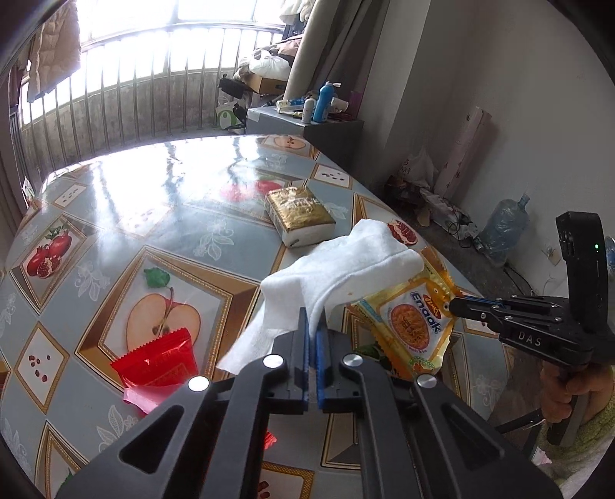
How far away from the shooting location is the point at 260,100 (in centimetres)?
133.4

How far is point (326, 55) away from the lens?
0.968m

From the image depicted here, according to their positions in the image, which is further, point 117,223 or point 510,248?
point 510,248

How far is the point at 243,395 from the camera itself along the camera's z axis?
61 millimetres

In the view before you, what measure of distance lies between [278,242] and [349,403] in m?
0.194

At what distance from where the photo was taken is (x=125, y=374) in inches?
4.41

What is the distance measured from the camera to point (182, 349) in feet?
0.434

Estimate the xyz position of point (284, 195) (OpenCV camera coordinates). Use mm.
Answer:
(-26, -70, 255)

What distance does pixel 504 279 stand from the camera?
1.086 metres

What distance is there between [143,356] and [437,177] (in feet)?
5.717

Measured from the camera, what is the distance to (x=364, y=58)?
101.4 centimetres

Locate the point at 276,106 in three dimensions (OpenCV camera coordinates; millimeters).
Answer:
(-139, -692, 910)

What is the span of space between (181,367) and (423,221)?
4.519ft

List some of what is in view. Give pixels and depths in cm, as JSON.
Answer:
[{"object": "noodle pack", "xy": [410, 323], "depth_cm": 17.9}, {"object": "table", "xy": [115, 214], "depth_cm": 22.3}, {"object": "gold box", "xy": [300, 214], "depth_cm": 23.4}, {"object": "red wrapper", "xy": [157, 357], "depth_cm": 12.5}, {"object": "tissue", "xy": [345, 260], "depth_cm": 14.6}]

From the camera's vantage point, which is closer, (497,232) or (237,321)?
(237,321)

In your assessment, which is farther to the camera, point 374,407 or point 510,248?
point 510,248

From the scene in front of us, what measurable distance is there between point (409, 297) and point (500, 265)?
59.74 inches

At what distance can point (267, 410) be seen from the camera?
0.206 ft
